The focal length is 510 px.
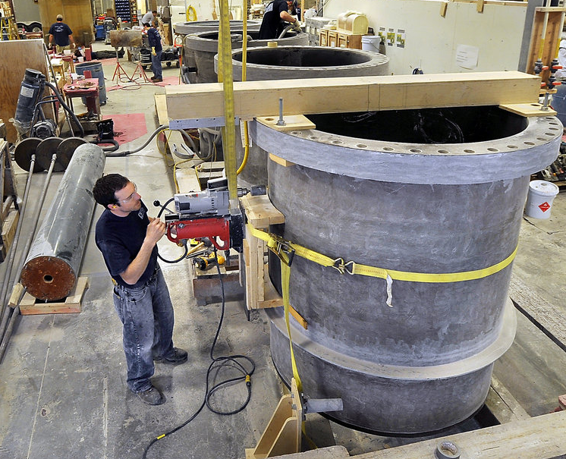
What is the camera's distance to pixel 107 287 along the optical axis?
4.50 metres

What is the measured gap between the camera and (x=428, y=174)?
6.67 feet

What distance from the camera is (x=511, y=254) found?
8.23 ft

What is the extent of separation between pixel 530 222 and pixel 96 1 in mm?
27763

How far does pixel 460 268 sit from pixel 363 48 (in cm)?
931

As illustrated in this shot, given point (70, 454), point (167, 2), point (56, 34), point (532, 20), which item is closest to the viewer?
point (70, 454)

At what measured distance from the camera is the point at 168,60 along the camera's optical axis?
15988 millimetres

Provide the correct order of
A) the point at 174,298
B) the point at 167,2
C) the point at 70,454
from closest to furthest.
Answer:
1. the point at 70,454
2. the point at 174,298
3. the point at 167,2

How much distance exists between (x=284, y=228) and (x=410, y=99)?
0.97 metres

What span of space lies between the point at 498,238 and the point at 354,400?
1138mm

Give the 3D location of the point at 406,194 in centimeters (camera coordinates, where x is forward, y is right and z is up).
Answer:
(216, 52, 15)

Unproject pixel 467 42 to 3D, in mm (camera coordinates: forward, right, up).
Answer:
(8072, 2914, 2956)

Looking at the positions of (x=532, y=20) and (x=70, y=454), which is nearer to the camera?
(x=70, y=454)

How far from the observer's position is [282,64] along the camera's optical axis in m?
5.64

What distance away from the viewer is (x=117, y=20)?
24638 millimetres

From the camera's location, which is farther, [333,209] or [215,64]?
[215,64]

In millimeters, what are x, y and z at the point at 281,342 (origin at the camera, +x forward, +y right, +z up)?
(3070, -11, -676)

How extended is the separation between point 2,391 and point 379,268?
8.48 ft

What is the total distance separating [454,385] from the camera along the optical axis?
268cm

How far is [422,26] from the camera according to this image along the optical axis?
9333mm

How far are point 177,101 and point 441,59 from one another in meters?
7.48

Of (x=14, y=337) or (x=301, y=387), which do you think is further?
(x=14, y=337)

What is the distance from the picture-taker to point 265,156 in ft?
14.7
